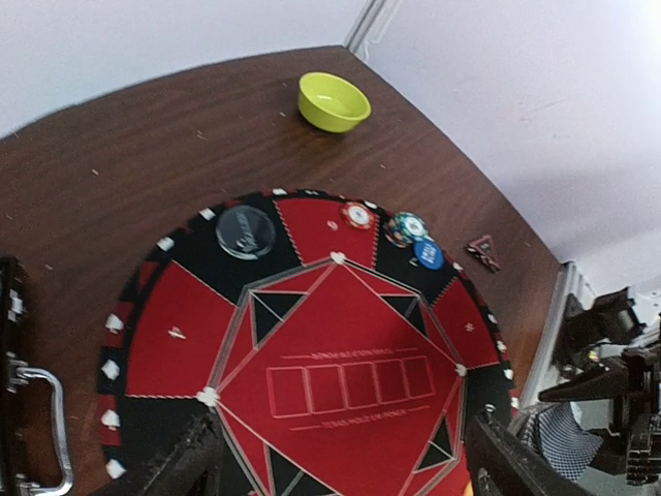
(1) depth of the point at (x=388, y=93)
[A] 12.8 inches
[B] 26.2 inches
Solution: B
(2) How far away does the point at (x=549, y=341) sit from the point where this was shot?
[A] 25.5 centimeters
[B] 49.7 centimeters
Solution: B
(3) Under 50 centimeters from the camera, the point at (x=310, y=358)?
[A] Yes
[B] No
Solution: A
